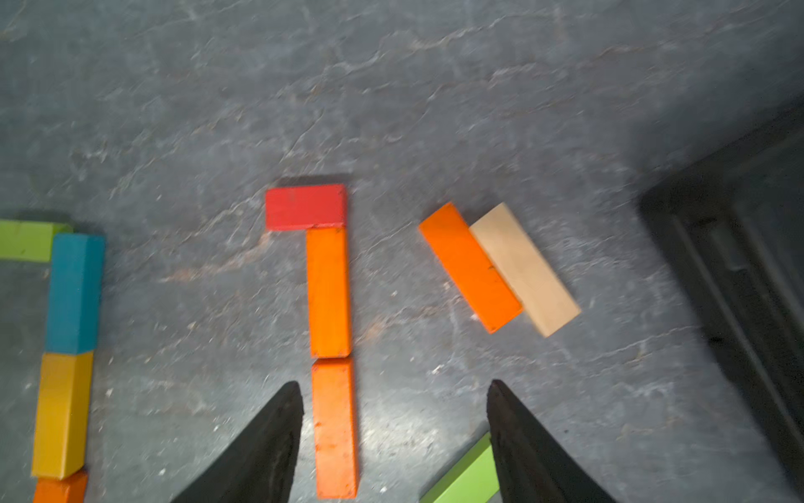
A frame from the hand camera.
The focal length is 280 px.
the orange block @ x=490, y=297 span across (millimeters) ... 30
the red rectangular block @ x=300, y=208 depth estimate (millimeters) ... 217
range to the yellow block @ x=65, y=383 (millimeters) ... 228
